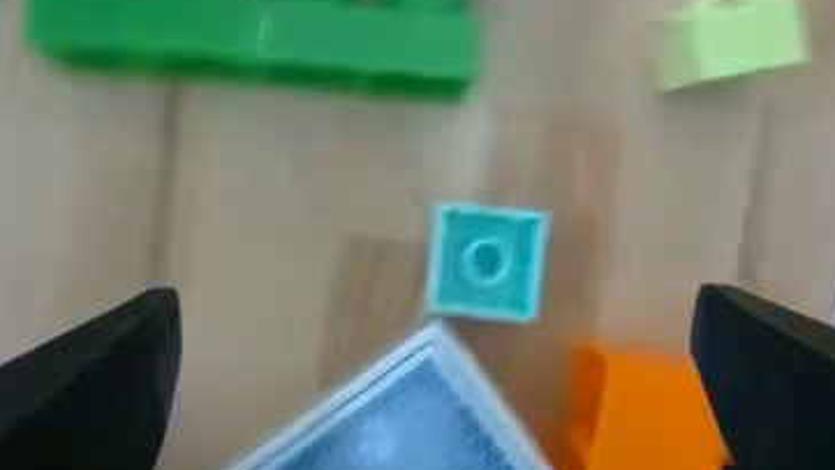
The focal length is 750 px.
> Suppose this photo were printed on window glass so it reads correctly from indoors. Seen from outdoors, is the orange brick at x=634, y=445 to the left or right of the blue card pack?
Left
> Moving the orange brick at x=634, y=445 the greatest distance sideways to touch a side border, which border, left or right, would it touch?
Left
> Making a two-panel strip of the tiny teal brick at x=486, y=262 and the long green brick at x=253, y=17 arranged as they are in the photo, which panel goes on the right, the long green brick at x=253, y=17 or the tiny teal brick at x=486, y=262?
The tiny teal brick
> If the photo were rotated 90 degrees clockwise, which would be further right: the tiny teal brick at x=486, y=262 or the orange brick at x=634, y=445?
The tiny teal brick
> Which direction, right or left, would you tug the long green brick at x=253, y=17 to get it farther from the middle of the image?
Left
